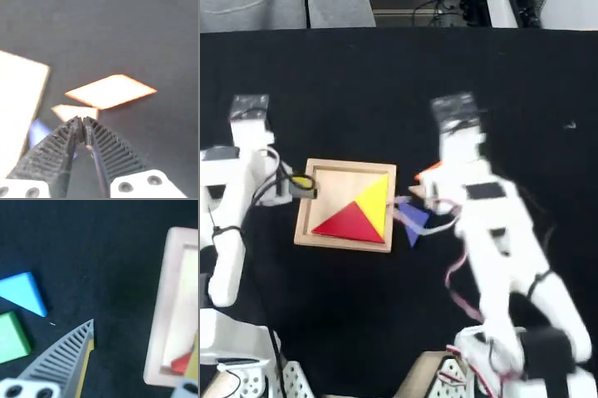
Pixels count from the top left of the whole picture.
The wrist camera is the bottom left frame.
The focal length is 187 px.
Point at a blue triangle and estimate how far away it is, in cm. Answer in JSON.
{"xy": [17, 292], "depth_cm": 13.3}
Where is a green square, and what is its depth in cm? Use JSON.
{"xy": [1, 338], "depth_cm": 14.0}
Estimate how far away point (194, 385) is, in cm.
7.1
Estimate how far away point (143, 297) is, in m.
0.142
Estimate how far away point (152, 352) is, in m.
0.145
